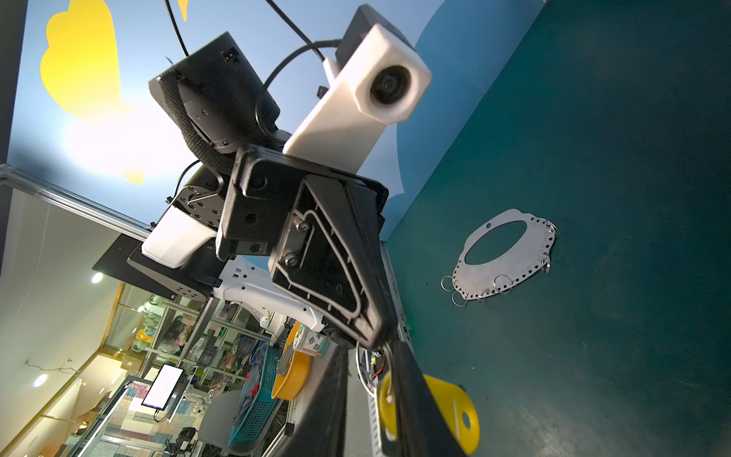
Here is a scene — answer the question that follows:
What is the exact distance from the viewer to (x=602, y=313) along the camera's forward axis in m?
0.25

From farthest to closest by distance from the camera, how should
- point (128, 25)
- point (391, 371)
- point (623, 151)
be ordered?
point (128, 25) > point (623, 151) > point (391, 371)

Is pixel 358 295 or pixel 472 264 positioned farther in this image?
pixel 472 264

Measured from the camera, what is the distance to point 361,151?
0.481ft

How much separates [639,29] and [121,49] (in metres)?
0.96

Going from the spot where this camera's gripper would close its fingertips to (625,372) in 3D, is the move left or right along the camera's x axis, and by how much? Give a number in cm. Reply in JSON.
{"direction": "right", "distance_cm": 21.6}

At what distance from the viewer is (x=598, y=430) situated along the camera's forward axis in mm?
214

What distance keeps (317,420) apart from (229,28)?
0.74m

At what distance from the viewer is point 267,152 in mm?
129

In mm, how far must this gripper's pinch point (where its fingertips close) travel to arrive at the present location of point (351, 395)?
566

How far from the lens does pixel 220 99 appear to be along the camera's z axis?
0.606 feet

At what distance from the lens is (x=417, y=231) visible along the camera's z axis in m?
0.63

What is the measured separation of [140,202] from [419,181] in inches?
30.53

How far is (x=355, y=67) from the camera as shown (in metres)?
0.12

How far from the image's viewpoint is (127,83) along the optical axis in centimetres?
60.2

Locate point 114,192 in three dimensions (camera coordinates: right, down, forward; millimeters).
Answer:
(-687, -40, 692)

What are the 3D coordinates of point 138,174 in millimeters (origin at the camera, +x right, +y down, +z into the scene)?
(-613, -85, 680)

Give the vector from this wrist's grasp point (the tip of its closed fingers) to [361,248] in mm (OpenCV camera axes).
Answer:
(-2, -34, 20)

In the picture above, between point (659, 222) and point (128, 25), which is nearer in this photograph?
point (659, 222)

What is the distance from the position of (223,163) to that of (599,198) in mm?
393

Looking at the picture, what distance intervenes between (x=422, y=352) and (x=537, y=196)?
0.965 ft

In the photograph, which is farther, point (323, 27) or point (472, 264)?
point (323, 27)

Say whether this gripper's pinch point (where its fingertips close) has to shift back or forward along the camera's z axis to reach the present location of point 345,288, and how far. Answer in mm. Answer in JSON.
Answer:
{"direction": "forward", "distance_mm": 29}

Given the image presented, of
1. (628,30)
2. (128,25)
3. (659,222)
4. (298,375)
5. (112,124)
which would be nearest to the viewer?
(659,222)

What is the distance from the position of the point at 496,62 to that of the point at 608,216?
0.50 meters

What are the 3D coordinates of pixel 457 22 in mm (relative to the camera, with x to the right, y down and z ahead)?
(212, -413, 609)

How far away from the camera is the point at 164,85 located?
18.1 cm
